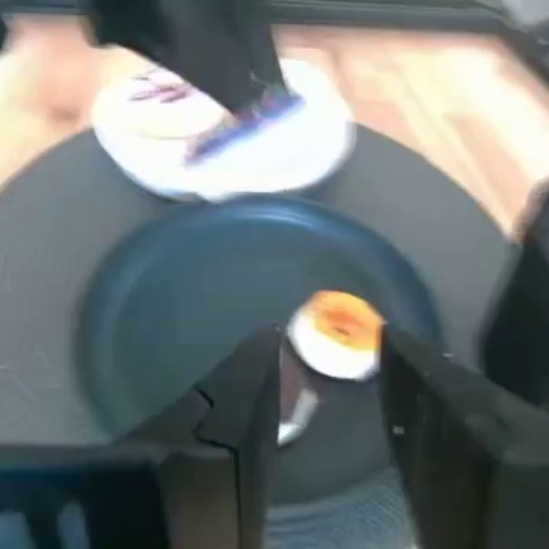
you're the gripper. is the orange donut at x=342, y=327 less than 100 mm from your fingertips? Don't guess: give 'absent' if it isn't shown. No
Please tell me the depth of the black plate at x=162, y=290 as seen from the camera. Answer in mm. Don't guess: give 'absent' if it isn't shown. 290 mm
